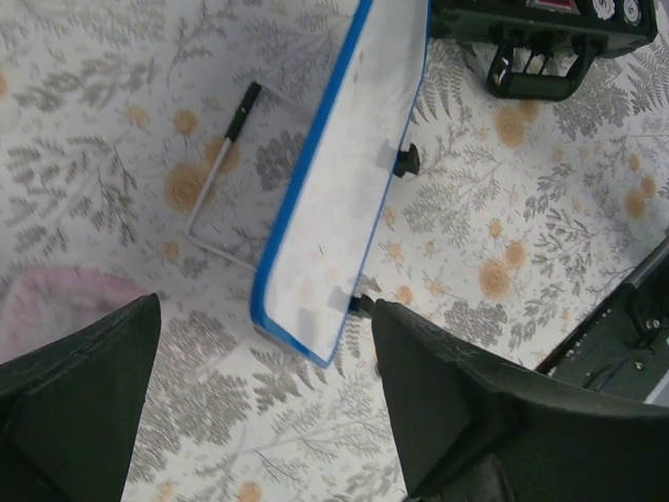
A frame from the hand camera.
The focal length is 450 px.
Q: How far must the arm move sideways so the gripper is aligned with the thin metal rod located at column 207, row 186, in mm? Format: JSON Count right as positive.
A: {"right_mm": -50}
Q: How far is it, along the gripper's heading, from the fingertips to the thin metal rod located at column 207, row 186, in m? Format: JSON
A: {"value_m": 0.196}
